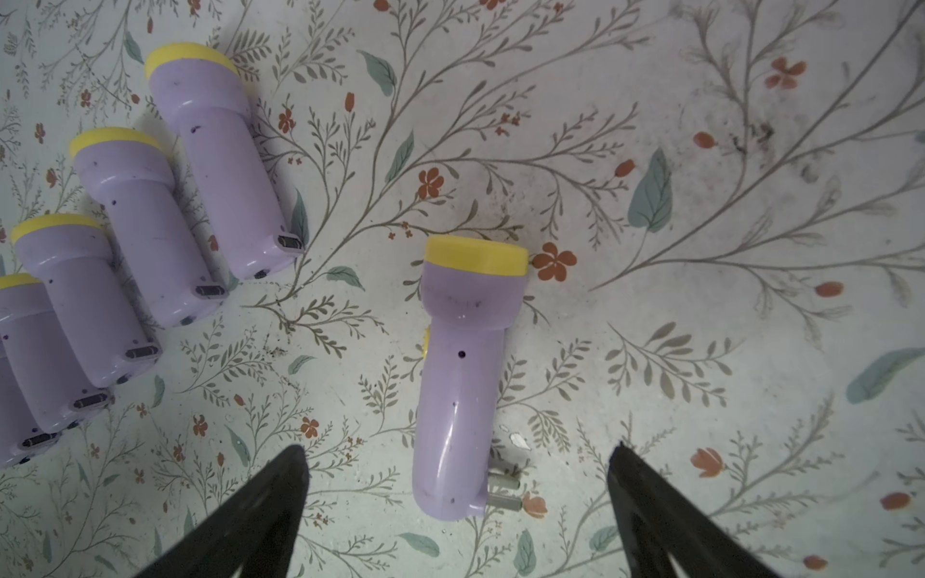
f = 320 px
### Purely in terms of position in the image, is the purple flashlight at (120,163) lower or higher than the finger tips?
higher

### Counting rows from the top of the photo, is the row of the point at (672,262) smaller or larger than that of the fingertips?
smaller

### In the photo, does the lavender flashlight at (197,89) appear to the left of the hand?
yes

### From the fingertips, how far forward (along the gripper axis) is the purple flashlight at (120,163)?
14.9 cm

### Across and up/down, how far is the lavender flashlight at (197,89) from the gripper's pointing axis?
14.5 cm to the left, 9.8 cm up

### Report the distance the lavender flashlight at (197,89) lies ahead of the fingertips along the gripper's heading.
13.8 cm

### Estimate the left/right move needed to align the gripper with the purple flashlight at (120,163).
21.5 cm to the left

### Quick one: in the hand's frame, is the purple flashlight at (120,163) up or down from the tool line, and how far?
6.0 cm up

